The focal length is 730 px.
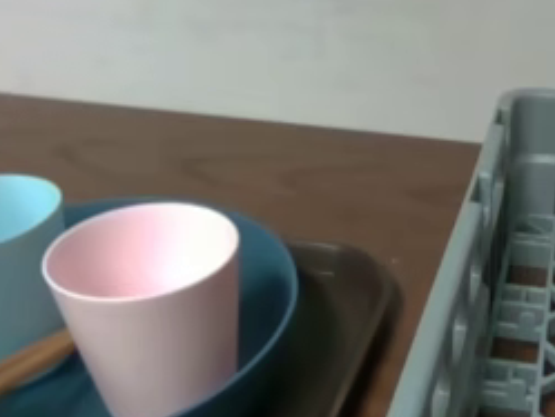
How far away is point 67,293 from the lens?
287 millimetres

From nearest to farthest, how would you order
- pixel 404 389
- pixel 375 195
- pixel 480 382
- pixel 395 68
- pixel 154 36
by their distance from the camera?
pixel 404 389
pixel 480 382
pixel 375 195
pixel 395 68
pixel 154 36

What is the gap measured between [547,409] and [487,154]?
0.127 m

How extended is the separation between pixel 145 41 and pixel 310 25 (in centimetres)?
16.2

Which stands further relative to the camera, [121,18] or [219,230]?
[121,18]

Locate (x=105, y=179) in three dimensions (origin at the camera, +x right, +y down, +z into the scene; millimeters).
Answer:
(-126, -21, 593)

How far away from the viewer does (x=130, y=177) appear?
23.39 inches

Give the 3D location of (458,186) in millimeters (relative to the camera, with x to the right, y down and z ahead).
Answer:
(138, -17, 541)

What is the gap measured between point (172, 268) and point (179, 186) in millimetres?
237

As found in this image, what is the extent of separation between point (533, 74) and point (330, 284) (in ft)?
0.864

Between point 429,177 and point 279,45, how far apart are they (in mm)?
186

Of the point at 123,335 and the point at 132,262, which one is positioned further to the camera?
the point at 132,262

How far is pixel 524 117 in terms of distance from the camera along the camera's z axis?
0.427 metres

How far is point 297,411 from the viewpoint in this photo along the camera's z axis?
0.347 meters

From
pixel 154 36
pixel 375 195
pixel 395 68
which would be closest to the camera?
pixel 375 195

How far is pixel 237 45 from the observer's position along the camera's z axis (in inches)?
26.10

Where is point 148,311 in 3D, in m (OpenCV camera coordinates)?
(-0.046, 0.039, 0.284)

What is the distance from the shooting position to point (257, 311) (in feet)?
1.231

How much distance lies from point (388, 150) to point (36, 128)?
1.035ft

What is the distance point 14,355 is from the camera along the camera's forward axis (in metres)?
0.335

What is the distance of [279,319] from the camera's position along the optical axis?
35.9 cm

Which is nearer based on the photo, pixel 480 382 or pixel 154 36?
pixel 480 382

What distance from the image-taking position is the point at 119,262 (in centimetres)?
33.9
